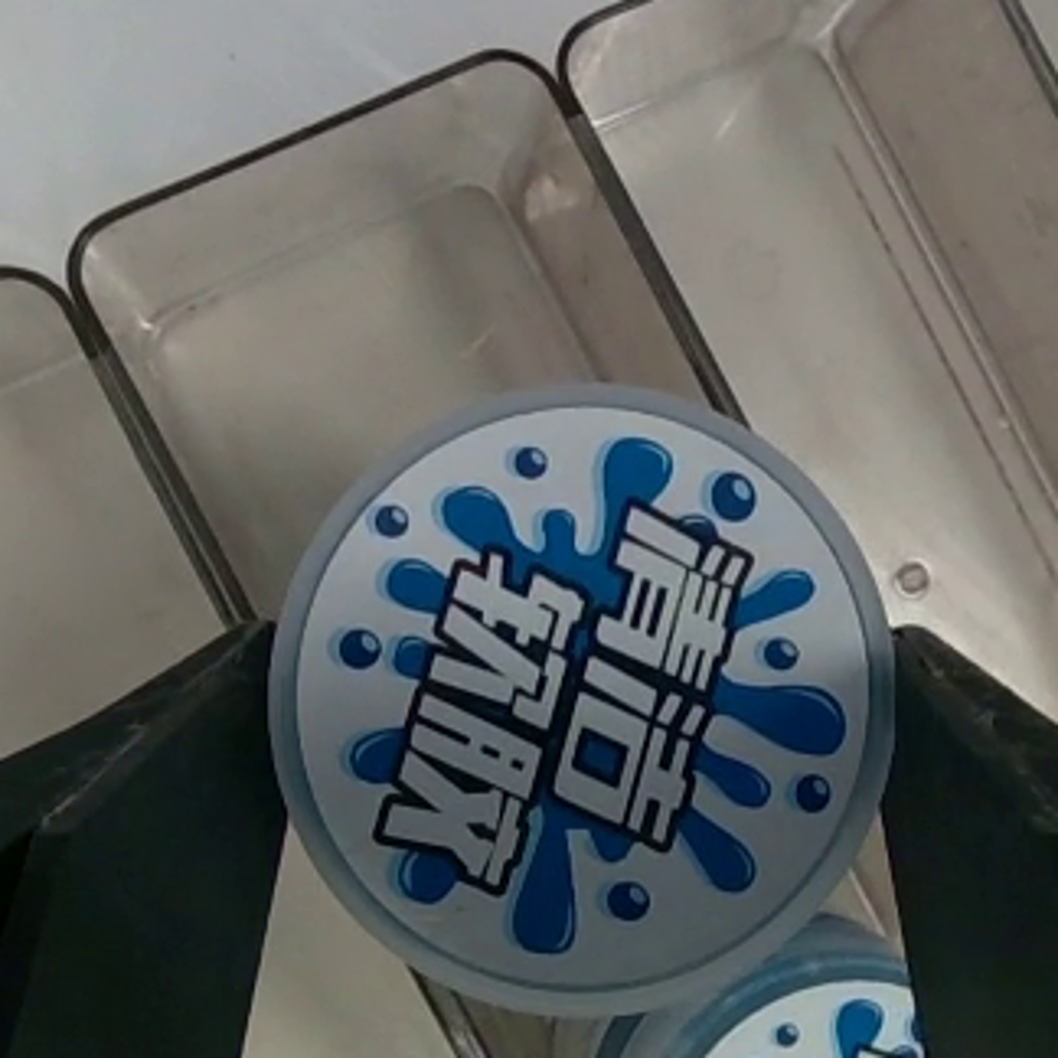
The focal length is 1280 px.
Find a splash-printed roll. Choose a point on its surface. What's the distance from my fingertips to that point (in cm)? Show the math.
Where the fingertips would meet: at (585, 651), depth ~ 14.9 cm
Splash-printed roll: at (586, 697), depth ~ 12.9 cm
Ahead = object depth - fingertip depth = 12.9 - 14.9 = -2.0 cm
Right of the fingertips ~ 0.1 cm
Down from the fingertips ~ 0.3 cm
Straight-line distance = sqrt(ahead**2 + right**2 + down**2) = sqrt((-2.0)**2 + 0.1**2 + 0.3**2) = 2.0 cm
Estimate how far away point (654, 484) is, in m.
0.132
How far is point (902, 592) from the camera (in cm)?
26.6
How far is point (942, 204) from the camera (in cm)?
26.4
